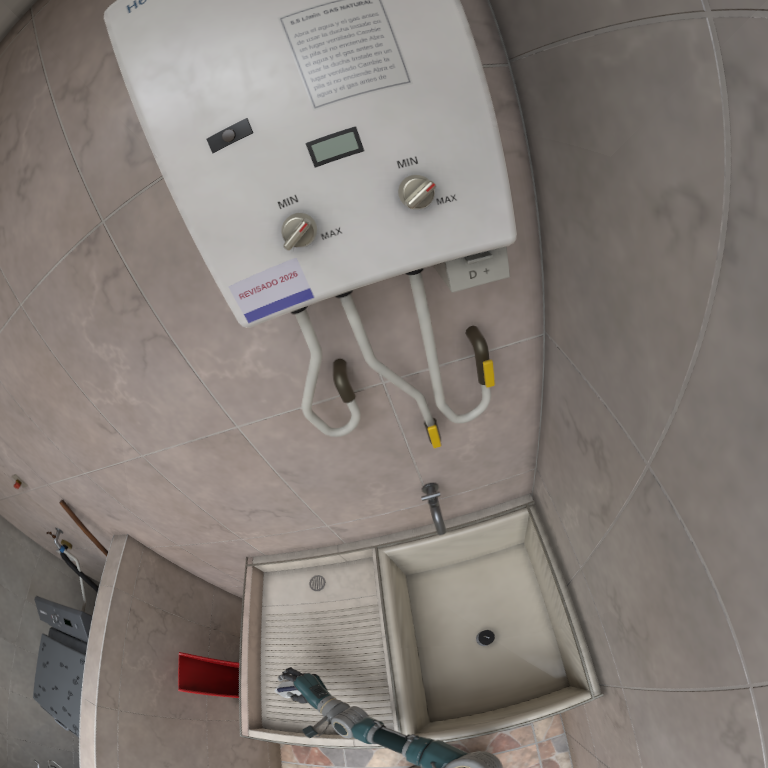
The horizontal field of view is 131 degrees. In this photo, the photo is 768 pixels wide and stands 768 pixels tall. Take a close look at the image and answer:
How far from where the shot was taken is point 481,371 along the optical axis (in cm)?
52.8

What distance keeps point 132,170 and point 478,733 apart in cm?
126.4

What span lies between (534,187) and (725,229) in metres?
0.314

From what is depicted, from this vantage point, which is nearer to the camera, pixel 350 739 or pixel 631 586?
pixel 631 586

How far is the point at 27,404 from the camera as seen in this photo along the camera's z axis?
1.641 ft

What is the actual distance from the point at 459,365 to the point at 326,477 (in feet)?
1.304

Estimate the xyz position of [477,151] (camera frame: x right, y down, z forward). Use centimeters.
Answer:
(8.2, -20.5, 23.9)

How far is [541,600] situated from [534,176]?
1160mm

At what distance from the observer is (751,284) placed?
0.123 meters

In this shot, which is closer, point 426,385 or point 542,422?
point 426,385

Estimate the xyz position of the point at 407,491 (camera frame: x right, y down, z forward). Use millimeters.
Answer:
(59, 271, 818)

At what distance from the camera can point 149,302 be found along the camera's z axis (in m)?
0.431

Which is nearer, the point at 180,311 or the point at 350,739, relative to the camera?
the point at 180,311

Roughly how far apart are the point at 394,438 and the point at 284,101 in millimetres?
603

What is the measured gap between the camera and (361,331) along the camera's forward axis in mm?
430

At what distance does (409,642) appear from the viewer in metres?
0.808

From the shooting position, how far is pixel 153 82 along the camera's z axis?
0.154 metres

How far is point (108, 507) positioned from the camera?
786 millimetres

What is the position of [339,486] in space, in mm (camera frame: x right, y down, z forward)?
(-106, 245, 772)

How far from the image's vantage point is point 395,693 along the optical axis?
59.5cm

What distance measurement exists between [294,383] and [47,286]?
515mm

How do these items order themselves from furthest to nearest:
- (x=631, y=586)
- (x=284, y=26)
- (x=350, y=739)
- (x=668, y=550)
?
(x=350, y=739), (x=631, y=586), (x=668, y=550), (x=284, y=26)

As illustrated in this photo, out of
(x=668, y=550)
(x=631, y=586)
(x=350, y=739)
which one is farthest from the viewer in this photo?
(x=350, y=739)
